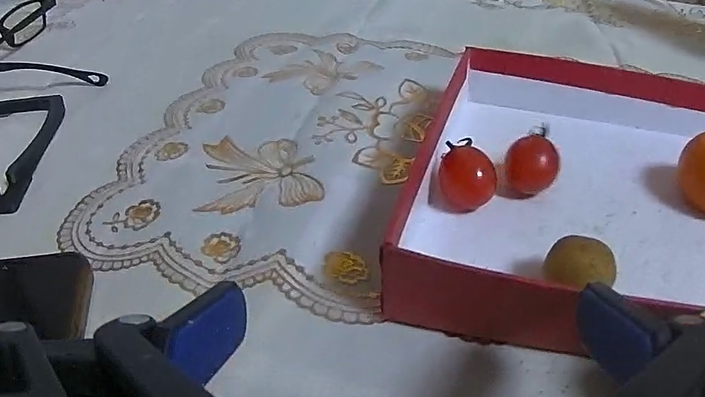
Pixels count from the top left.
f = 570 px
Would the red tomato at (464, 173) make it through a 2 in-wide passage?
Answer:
Yes
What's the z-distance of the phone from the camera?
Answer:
6.7 in
